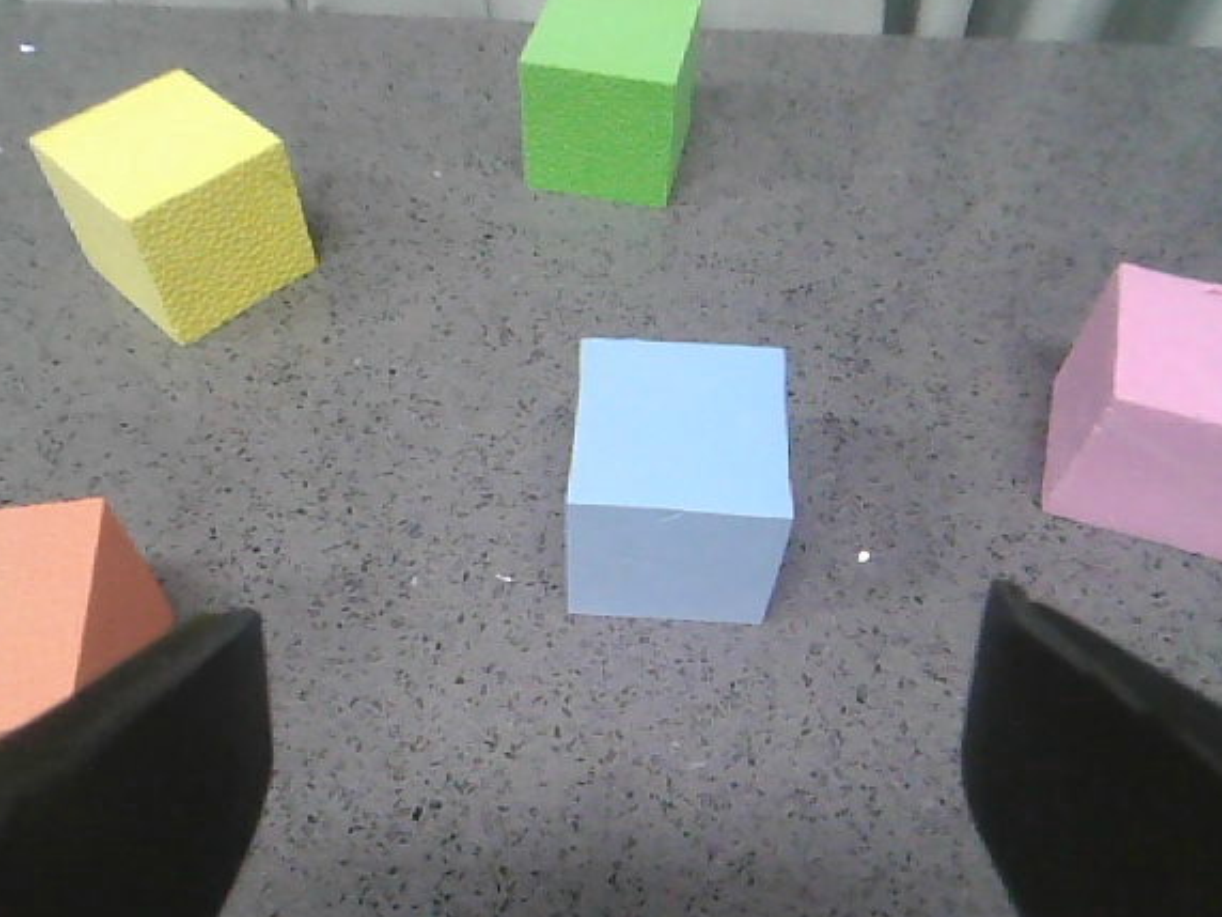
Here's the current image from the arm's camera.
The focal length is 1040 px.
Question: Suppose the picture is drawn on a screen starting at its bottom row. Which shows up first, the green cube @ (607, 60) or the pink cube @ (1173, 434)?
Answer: the pink cube

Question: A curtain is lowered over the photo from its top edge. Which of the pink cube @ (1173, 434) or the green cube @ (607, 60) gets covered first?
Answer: the green cube

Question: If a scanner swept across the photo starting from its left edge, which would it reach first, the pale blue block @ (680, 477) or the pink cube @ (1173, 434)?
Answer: the pale blue block

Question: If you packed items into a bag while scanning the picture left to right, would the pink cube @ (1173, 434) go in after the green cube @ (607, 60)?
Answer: yes

